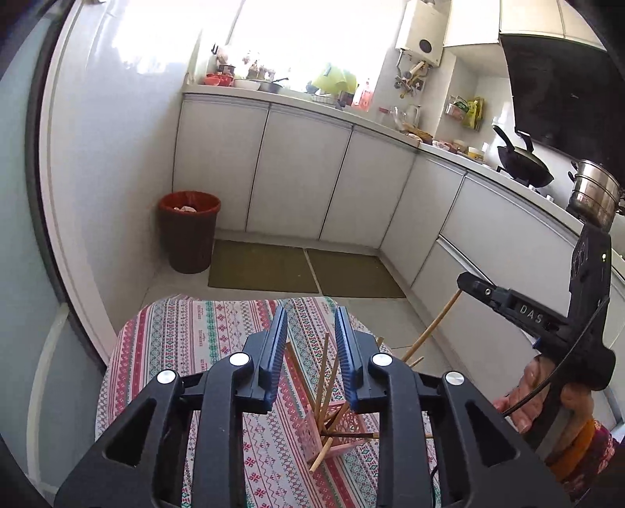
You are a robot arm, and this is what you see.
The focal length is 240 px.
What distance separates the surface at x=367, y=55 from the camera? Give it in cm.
Roughly 128.7 cm from the viewpoint.
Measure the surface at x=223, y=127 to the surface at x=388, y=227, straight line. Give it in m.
approx 1.069 m
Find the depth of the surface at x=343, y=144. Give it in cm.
107.4 cm, roughly.
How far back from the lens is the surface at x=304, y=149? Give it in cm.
Approximately 105.1 cm.
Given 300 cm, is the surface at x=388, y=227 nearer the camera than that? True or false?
true
